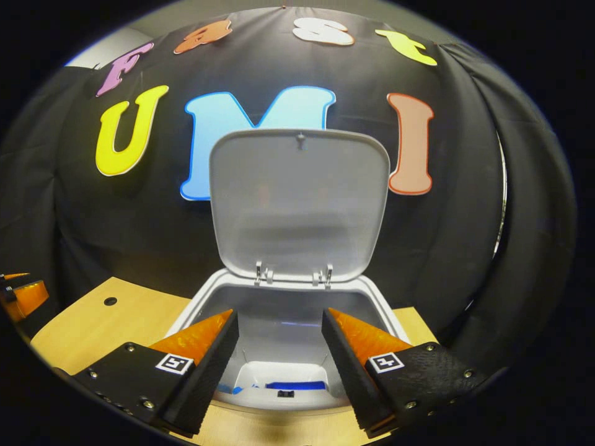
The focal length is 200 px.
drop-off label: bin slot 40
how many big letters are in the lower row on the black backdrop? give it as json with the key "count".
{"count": 3}
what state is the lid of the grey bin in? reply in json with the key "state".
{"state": "open"}
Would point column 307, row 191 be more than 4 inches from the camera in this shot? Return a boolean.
True
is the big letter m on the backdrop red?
no, the m is blue.
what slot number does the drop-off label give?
the label gives slot 40.
